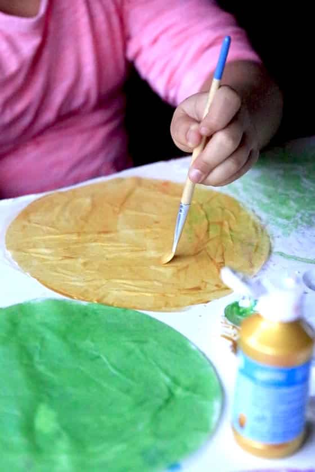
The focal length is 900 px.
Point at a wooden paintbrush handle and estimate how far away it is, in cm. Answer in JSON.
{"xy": [198, 148], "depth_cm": 60.4}
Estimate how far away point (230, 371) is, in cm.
50.5
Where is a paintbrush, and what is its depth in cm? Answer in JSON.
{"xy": [195, 154], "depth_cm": 60.5}
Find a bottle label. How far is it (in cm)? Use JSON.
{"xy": [270, 400], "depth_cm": 43.7}
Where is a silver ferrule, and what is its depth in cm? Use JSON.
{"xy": [180, 225], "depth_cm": 60.9}
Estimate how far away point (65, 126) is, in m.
0.767
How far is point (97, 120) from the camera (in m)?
0.783
